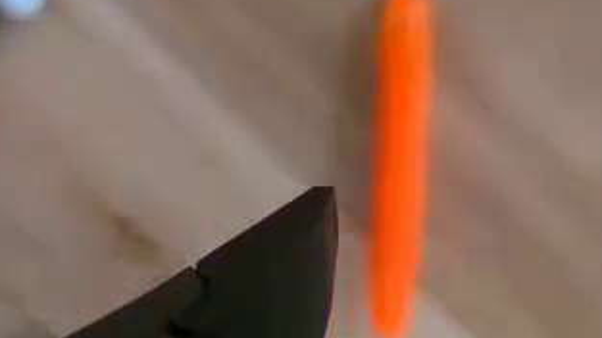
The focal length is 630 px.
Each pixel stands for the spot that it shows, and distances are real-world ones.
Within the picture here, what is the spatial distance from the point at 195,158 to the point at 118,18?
1.60 inches

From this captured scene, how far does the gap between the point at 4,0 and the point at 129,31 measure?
26mm

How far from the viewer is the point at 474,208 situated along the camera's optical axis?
0.540 feet

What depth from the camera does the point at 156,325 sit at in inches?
2.65

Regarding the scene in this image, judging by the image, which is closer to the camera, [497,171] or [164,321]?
[164,321]

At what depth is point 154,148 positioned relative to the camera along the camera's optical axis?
0.174 m

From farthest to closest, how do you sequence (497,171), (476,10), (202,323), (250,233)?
(497,171) → (476,10) → (250,233) → (202,323)

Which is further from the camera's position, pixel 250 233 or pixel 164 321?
pixel 250 233

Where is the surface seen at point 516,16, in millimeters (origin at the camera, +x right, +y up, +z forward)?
(50, 35, 136)

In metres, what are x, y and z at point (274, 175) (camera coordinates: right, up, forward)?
(-0.006, -0.002, 0.172)

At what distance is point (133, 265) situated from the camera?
0.648 feet

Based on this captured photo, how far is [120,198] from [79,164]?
0.014 metres

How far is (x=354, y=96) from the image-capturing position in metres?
0.155

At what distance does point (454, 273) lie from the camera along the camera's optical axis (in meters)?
0.177

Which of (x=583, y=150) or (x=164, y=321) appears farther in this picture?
(x=583, y=150)

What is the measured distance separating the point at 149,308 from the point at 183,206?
11.2 cm

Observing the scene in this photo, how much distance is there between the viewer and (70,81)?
16.8 centimetres

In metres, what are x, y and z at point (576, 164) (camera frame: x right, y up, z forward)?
(0.071, 0.001, 0.152)

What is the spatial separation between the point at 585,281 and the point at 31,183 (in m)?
0.156

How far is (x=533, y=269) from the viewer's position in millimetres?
171

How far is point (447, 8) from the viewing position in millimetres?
138

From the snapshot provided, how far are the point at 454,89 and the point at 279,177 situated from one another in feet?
0.174

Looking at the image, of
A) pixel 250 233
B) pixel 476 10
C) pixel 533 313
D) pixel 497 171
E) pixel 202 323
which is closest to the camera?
pixel 202 323
